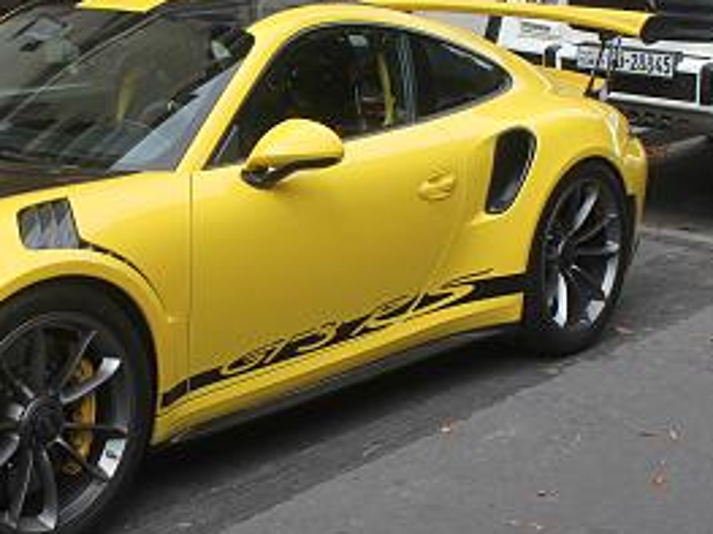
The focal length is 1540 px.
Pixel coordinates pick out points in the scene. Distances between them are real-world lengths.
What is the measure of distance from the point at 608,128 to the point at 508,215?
85 cm

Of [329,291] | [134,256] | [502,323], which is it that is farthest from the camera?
[502,323]

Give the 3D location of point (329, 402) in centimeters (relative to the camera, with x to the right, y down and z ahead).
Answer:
(-10, 48, 555)

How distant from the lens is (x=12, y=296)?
3.82m

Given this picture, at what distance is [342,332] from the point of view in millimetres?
5024

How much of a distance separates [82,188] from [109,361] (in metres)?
0.49

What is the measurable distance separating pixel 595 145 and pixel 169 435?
2.46 metres

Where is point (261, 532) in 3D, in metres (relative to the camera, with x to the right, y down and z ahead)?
(-0.27, 0.74, 4.34)

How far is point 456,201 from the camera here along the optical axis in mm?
5447

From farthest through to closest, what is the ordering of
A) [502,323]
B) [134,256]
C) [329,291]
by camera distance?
1. [502,323]
2. [329,291]
3. [134,256]

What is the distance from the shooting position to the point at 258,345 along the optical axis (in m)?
4.66

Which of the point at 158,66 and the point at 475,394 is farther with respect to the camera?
the point at 475,394

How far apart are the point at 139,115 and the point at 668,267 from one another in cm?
418

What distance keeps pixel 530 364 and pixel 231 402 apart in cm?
186

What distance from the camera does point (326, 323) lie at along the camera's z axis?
4928 millimetres

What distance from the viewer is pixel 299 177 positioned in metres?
4.72

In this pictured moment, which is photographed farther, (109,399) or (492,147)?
(492,147)

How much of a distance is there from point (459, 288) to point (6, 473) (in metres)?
2.11

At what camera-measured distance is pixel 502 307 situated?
5.79 meters

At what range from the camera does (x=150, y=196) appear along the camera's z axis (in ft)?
14.0

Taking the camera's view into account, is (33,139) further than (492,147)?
No

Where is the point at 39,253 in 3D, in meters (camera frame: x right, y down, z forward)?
(-0.81, -0.03, 3.90)

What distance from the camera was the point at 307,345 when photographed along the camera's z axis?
4.88m
